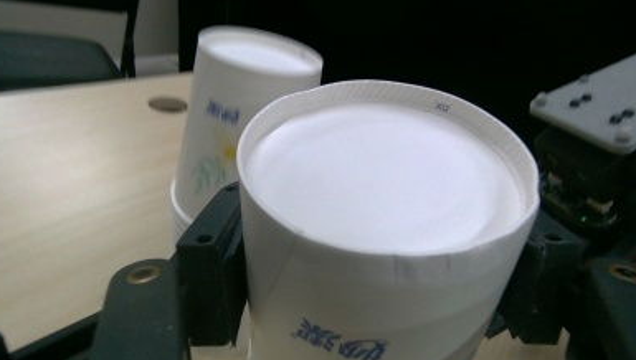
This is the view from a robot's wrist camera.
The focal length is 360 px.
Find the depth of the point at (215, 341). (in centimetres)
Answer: ~7.6 centimetres
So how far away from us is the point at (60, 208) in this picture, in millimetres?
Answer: ~289 millimetres
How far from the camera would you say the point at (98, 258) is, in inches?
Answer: ~10.2 inches
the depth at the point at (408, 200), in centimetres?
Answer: ~6.6 centimetres
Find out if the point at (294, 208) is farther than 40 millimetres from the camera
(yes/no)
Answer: yes
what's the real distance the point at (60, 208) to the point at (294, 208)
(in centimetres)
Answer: ~30.2 centimetres
